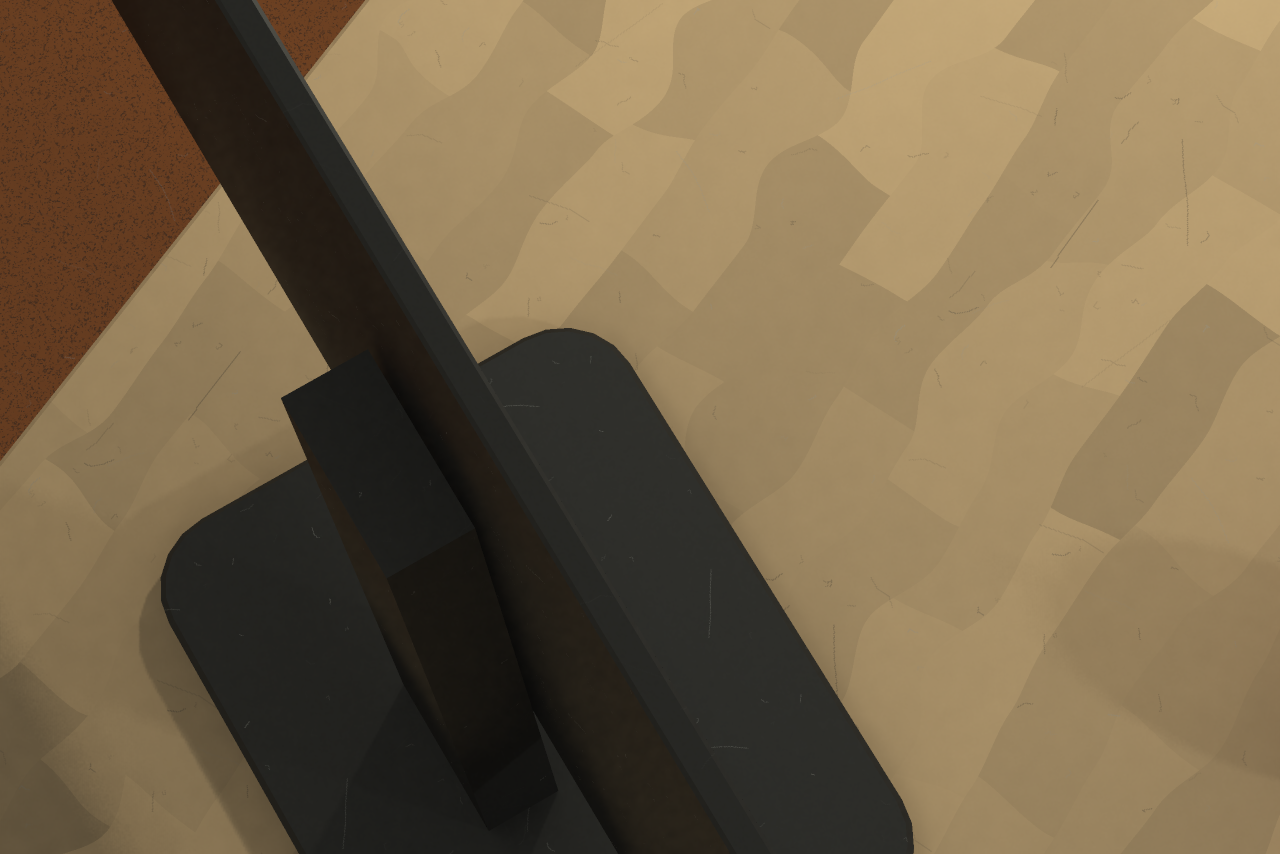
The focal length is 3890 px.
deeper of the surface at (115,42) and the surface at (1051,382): The surface at (115,42).
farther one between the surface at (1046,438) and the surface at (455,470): The surface at (1046,438).
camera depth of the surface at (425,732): 4.0 feet.
